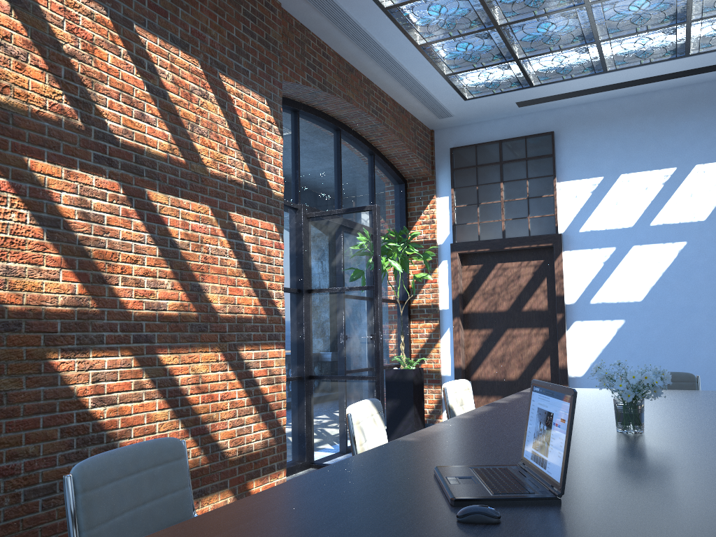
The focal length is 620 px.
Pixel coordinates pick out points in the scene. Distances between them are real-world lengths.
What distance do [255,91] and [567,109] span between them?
175 inches

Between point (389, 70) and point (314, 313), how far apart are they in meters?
2.65

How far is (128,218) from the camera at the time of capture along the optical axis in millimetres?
3559

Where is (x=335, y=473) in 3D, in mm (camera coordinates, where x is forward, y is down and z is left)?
(1933, 561, 69)

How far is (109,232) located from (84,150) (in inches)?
17.7

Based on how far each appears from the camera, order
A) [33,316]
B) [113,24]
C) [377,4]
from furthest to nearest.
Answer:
[377,4]
[113,24]
[33,316]

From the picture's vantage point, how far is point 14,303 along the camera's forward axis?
9.58 feet

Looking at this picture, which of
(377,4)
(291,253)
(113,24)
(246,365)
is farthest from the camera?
(291,253)

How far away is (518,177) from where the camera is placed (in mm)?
7763

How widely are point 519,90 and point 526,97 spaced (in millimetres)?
247

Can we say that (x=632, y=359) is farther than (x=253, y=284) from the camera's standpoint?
Yes

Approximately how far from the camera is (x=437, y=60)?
6274 millimetres

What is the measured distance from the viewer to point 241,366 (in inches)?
174

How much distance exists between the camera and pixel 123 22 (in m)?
3.60

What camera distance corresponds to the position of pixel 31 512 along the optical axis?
9.65ft

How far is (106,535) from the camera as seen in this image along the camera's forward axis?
163cm

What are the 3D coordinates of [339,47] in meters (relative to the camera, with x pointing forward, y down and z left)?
(5.93, -2.35, 0.18)

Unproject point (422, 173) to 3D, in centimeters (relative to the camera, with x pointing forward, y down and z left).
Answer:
(821, -159, -86)

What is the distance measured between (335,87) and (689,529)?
5345 millimetres

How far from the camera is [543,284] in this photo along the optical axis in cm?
765

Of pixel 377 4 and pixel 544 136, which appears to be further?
pixel 544 136

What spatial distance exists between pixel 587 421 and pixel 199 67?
3.27 m
